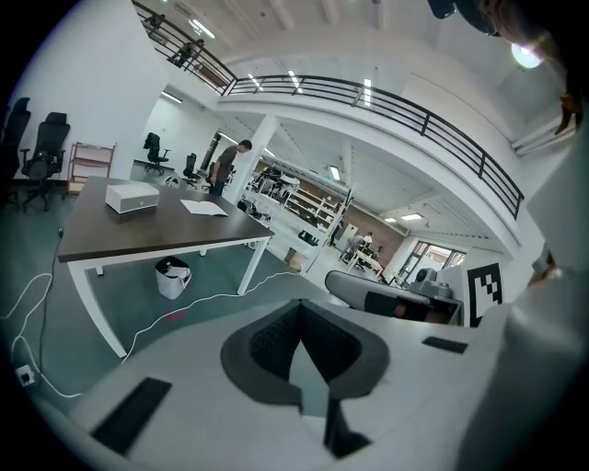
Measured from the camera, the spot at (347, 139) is 2.02 m away.
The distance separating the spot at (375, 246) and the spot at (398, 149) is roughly 5.25 m.
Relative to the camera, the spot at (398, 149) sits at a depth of 1.59 m.
